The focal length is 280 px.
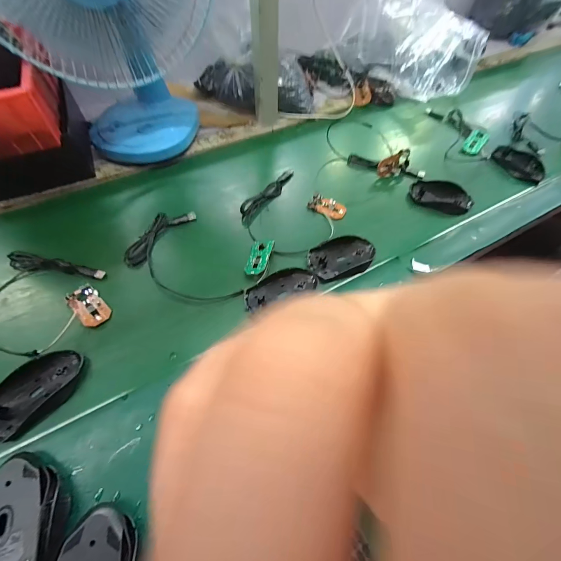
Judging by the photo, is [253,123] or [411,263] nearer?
[411,263]

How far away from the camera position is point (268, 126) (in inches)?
25.04

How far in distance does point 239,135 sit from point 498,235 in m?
0.55

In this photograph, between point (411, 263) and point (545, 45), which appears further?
point (545, 45)

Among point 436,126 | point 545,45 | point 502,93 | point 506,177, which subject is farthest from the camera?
point 502,93

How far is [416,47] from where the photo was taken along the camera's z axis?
0.71 metres

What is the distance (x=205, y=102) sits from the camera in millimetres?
674

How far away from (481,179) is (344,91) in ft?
1.32

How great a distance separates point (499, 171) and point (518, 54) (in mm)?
763

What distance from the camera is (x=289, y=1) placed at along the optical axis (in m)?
0.73

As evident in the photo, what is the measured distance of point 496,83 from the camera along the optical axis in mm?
1196

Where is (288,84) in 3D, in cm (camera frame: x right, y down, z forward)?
(1.9, -43.4, 63.0)

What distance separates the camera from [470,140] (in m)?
0.63

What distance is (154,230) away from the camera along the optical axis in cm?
47.6

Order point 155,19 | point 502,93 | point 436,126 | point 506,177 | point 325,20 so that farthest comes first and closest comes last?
point 502,93 → point 325,20 → point 436,126 → point 506,177 → point 155,19

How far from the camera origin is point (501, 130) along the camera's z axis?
705 mm

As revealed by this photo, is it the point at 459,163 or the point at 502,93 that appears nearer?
the point at 459,163

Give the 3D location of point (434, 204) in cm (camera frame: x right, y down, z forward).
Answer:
(29.5, -14.5, 54.4)

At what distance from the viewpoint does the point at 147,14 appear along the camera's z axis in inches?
15.79

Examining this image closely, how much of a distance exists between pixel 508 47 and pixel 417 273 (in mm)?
1092

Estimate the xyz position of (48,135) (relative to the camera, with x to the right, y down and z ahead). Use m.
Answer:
(-0.346, -0.216, 0.423)

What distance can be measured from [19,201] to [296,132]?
0.61 m

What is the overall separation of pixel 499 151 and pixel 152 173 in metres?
0.75
